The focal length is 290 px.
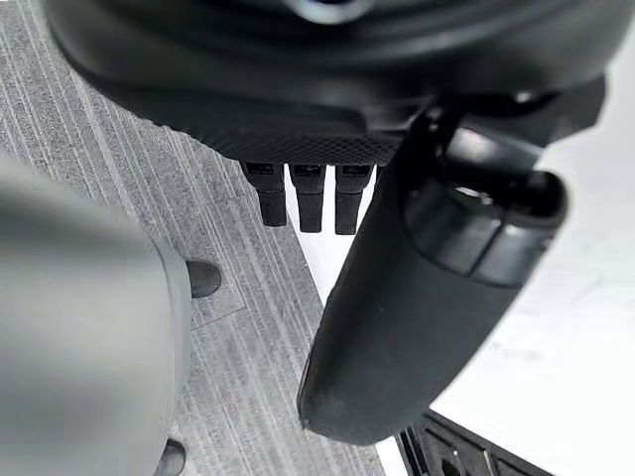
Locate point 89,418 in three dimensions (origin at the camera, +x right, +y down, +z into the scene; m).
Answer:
(-0.102, 0.070, 0.122)

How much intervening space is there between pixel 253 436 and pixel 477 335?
0.650 metres

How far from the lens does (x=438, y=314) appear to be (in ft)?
0.164

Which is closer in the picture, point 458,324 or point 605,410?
point 458,324

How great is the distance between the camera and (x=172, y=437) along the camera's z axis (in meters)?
0.524

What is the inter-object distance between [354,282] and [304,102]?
0.032m

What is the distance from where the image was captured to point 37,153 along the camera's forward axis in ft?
1.631

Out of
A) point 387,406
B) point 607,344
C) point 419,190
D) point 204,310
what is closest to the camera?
point 419,190

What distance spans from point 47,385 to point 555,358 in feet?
0.931

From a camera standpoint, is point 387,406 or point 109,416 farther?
point 109,416

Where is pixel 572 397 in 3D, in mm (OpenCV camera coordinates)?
(168, 102, 206)

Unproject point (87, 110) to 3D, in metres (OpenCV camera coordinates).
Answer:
(-0.443, -0.255, 0.529)

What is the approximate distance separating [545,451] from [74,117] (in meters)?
0.805

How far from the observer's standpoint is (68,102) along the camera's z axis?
0.520m

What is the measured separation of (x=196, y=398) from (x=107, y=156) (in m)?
0.471

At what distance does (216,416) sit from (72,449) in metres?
0.513

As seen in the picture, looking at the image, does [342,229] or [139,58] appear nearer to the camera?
[139,58]

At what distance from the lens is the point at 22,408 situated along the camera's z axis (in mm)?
99

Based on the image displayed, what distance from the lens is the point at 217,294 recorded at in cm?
57.4

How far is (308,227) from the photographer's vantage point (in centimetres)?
18.8

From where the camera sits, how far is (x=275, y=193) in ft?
0.497

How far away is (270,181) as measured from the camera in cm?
13.9

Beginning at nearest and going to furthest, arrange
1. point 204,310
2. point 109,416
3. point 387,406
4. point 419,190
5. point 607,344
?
1. point 419,190
2. point 387,406
3. point 109,416
4. point 607,344
5. point 204,310
